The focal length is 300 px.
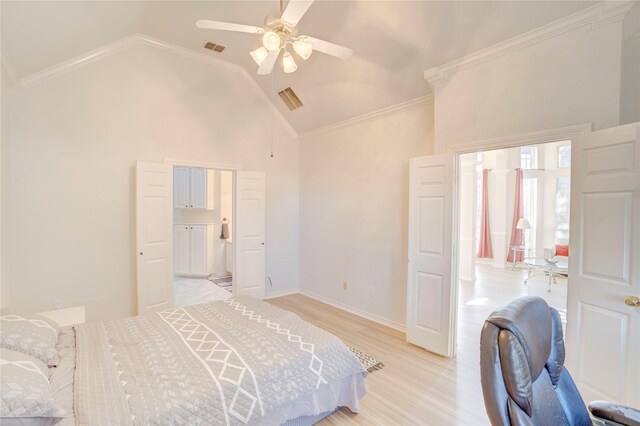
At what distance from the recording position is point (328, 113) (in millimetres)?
4457

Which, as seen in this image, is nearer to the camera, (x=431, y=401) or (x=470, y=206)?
(x=431, y=401)

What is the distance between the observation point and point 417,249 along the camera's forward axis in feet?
11.0

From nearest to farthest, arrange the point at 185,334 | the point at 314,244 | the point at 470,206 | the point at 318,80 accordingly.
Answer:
the point at 185,334 < the point at 318,80 < the point at 314,244 < the point at 470,206

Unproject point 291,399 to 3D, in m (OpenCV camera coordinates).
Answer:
(-0.17, 1.11, 1.81)

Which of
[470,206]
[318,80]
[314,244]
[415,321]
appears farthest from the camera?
[470,206]

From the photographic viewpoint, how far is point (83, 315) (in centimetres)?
293

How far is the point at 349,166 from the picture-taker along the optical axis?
446 cm

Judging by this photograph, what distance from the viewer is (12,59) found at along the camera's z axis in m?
2.71

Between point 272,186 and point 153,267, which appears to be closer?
point 153,267

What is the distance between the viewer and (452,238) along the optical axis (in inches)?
120

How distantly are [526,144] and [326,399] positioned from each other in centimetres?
254

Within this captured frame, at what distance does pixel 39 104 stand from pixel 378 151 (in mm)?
3848

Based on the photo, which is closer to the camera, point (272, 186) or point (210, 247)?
point (272, 186)

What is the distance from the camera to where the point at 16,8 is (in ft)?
7.23

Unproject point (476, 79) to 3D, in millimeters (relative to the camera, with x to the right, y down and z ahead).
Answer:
(1454, -1241, 2826)

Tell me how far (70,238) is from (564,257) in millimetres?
8120

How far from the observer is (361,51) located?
10.8 ft

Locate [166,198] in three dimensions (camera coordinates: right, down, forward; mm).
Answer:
(-1970, -186, 3902)

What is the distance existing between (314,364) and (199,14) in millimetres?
3611

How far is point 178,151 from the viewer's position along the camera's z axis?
4.13m

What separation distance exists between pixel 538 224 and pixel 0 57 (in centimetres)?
964

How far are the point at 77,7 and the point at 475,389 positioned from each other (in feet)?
15.0
